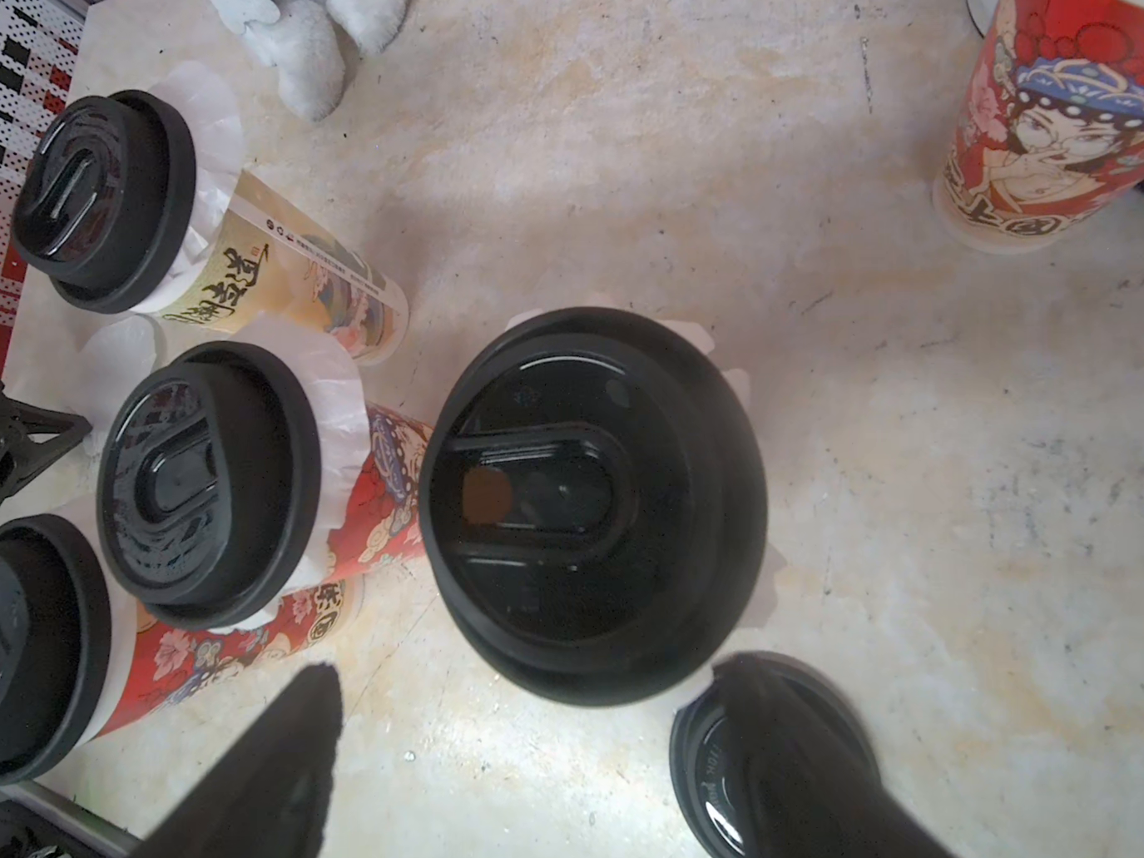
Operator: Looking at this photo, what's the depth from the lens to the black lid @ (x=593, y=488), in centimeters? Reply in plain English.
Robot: The z-distance from the camera to the black lid @ (x=593, y=488) is 12.9 cm.
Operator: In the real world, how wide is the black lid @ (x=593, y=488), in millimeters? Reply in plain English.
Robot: To grasp the black lid @ (x=593, y=488), the gripper must open about 78 mm.
